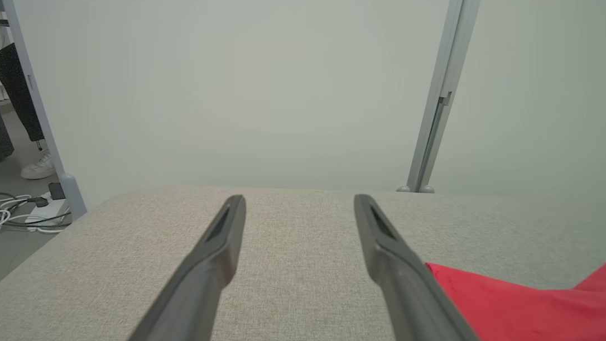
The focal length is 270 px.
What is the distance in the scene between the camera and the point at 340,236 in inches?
13.19

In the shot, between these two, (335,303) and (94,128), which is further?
(94,128)

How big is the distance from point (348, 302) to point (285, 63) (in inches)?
22.44

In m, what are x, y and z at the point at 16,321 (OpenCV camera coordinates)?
(-0.254, 0.133, 0.222)

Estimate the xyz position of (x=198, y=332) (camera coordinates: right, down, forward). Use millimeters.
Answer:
(-24, 37, 60)

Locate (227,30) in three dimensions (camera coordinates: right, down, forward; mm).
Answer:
(-170, -320, 635)

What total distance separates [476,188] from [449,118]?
243 millimetres

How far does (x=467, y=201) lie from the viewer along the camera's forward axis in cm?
44.7

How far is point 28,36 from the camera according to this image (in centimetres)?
62.8

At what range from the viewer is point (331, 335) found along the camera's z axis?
0.215m

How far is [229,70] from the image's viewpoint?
0.669 meters

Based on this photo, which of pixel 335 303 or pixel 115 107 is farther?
pixel 115 107

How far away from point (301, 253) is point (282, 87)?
1.598 feet

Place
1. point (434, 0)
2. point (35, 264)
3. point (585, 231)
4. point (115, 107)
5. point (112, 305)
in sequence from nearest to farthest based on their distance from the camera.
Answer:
point (112, 305) < point (35, 264) < point (585, 231) < point (434, 0) < point (115, 107)

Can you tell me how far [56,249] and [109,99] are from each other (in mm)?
503

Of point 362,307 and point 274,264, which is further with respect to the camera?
point 274,264

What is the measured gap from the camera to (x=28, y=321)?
8.79 inches

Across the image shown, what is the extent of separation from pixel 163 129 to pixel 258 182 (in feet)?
0.937

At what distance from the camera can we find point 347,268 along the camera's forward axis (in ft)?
0.931

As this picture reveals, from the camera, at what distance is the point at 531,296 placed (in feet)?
0.686

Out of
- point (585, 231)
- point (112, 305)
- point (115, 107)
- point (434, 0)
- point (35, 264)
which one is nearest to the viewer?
point (112, 305)

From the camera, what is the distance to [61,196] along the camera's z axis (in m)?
1.095

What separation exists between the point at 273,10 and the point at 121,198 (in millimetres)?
497
